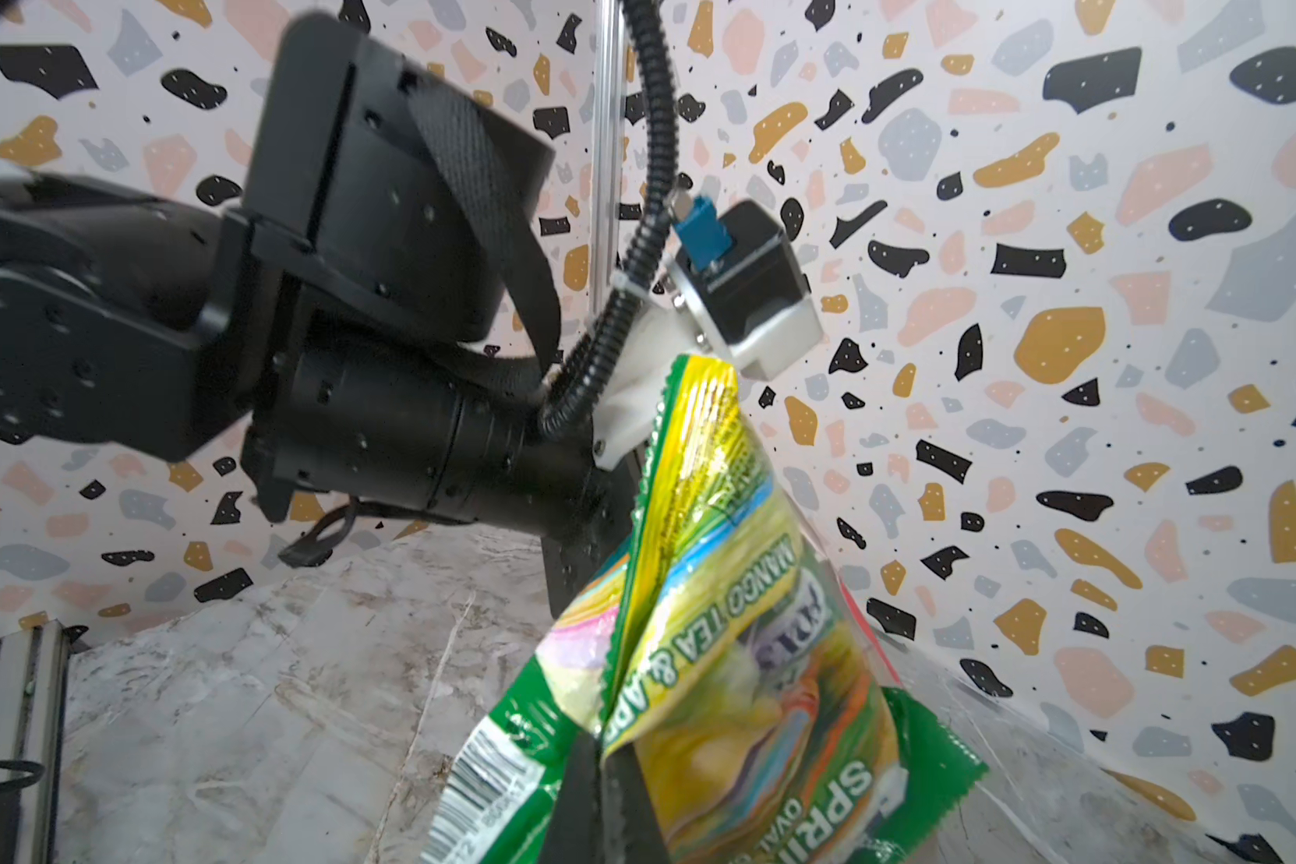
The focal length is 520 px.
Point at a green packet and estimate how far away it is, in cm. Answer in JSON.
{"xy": [704, 656], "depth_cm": 9.2}
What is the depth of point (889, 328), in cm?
55.1
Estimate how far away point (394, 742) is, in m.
0.459
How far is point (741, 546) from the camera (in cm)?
9.8
